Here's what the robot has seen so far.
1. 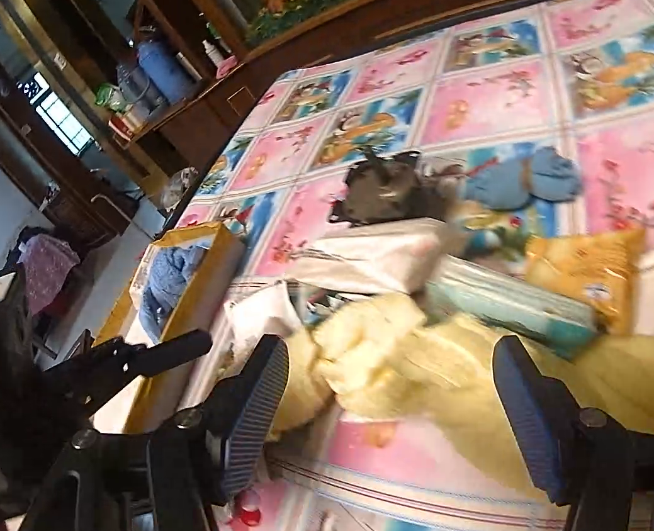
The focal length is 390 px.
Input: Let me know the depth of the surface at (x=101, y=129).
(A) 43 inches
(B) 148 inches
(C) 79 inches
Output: C
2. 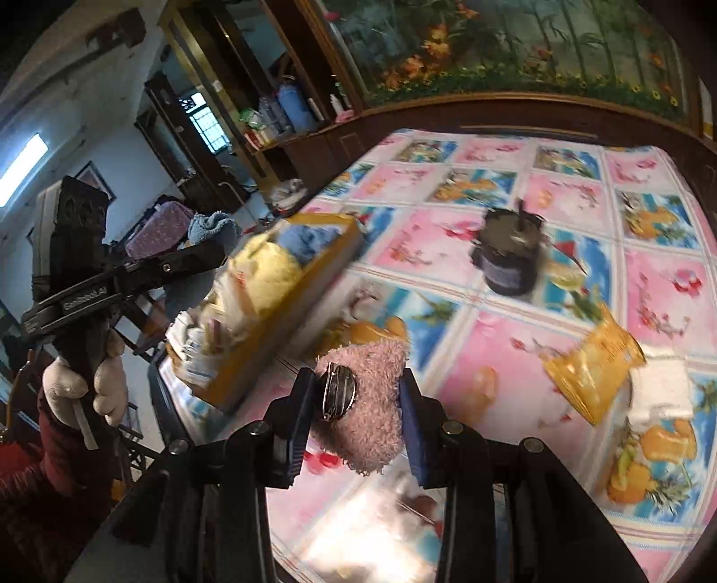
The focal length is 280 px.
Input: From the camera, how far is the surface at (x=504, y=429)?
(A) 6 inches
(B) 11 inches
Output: A
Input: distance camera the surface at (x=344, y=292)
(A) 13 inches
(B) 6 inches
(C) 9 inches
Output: A
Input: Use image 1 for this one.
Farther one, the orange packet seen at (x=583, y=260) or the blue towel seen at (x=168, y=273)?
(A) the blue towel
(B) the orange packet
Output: A
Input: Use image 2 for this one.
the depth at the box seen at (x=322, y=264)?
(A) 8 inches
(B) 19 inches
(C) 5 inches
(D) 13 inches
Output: D
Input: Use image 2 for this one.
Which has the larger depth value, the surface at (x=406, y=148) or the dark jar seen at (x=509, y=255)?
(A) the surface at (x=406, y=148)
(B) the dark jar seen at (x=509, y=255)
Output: A
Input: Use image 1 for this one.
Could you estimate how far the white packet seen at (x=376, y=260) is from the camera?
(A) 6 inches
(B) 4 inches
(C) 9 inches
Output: C
